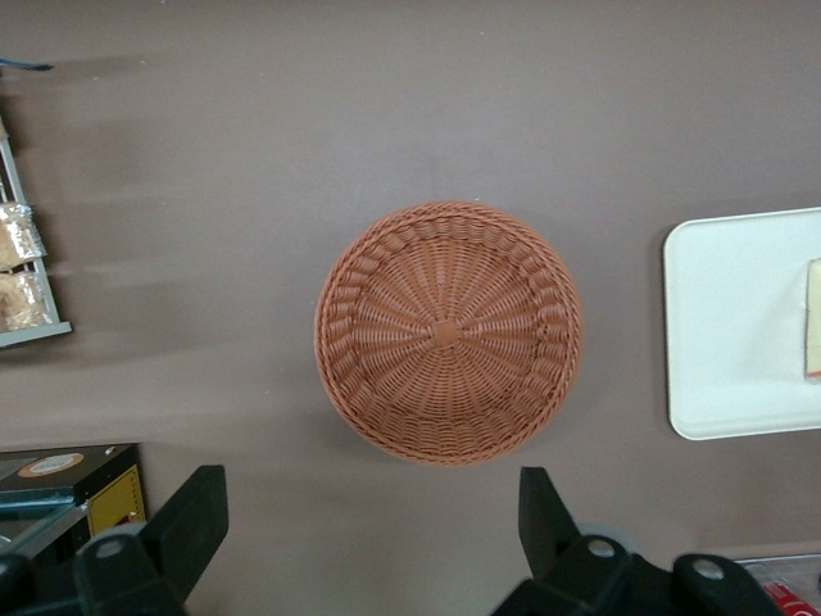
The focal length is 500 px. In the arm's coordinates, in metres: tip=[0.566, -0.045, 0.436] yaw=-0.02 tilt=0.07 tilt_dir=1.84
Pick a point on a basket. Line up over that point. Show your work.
Basket: at (447, 330)
Where the gripper would land: (409, 324)
Offset right in the image ~ 0.044 m
Offset up in the image ~ -0.007 m
Image right, in the arm's axes = (cos(yaw), sin(yaw)) = (cos(-0.02), sin(-0.02)) = (1.000, -0.020)
Image up, in the arm's axes = (-sin(yaw), cos(yaw)) = (0.020, 1.000)
Move = offset right * image right + offset up * image up = 0.044 * (1.000, -0.020) + (-0.007) * (0.020, 1.000) = (0.044, -0.008) m
Target = tip + move = (0.566, -0.045) + (0.044, -0.008) = (0.610, -0.053) m
Length of the move = sqrt(0.044**2 + (-0.008)**2) = 0.045 m
Already lined up (within 0.02 m)? 0.045 >= 0.02, so no
